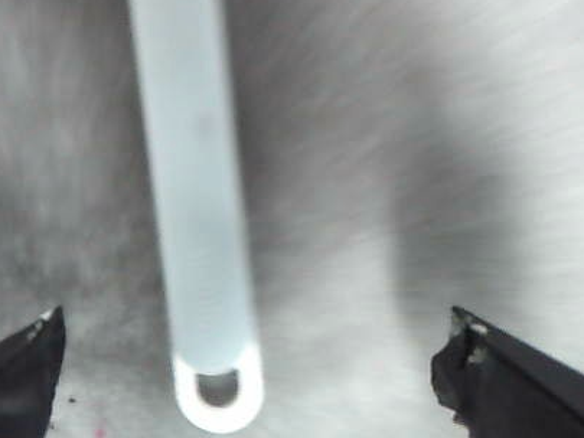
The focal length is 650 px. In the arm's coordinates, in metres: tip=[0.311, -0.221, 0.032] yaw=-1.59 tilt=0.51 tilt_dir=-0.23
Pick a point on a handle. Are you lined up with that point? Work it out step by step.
Handle: at (186, 140)
Where the gripper would land: (245, 326)
Gap right in the picture: about -0.014 m
Gap up in the picture: about 0.045 m
Picture right, in the arm's axes = (cos(yaw), sin(yaw)) = (cos(-1.59), sin(-1.59)) = (-0.019, -1.000)
Picture up, in the arm's axes = (-sin(yaw), cos(yaw)) = (1.000, -0.019)
Move = gap right * picture right + gap up * picture up = -0.014 * (-0.019, -1.000) + 0.045 * (1.000, -0.019) = (0.045, 0.013) m
Target = tip + move = (0.311, -0.221) + (0.045, 0.013) = (0.356, -0.208) m
Distance to move = sqrt(0.045^2 + 0.013^2) = 0.047 m
Lined up (within 0.02 m)? 0.047 >= 0.02, so no
